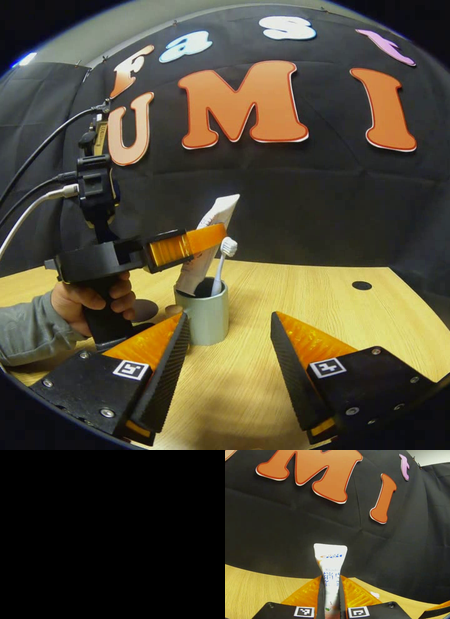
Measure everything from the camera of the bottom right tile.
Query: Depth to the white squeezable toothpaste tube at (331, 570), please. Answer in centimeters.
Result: That's 13.0 cm.
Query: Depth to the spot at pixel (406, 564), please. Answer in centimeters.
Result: That's 82.5 cm.
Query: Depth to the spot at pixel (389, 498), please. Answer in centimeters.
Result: That's 59.9 cm.
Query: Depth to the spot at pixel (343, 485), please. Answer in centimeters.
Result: That's 42.8 cm.
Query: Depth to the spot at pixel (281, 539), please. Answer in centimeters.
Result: That's 37.1 cm.
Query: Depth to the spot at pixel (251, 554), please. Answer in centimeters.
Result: That's 32.2 cm.
